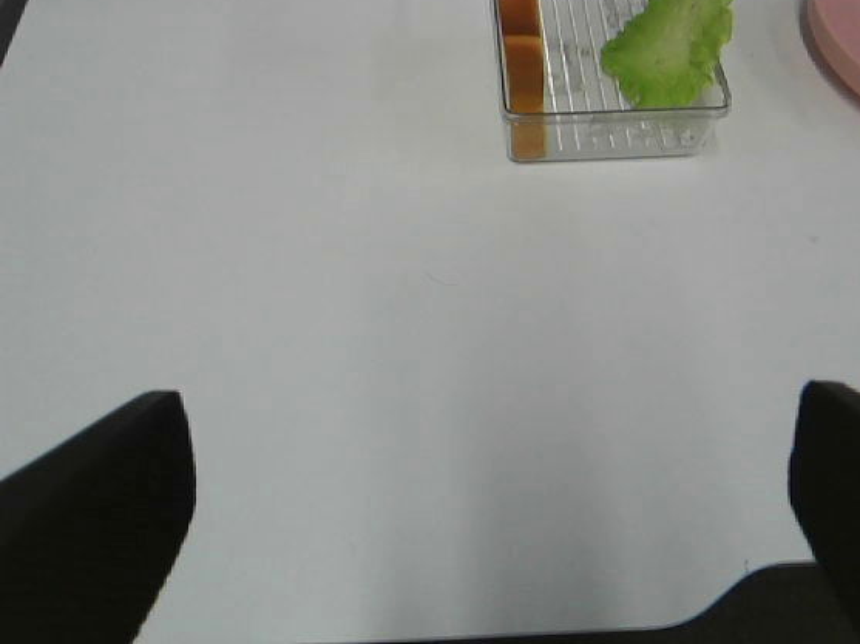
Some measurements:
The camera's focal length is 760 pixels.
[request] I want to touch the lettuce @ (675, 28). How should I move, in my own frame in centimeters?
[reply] 12.4 cm to the right, 2.5 cm up and 40.3 cm forward
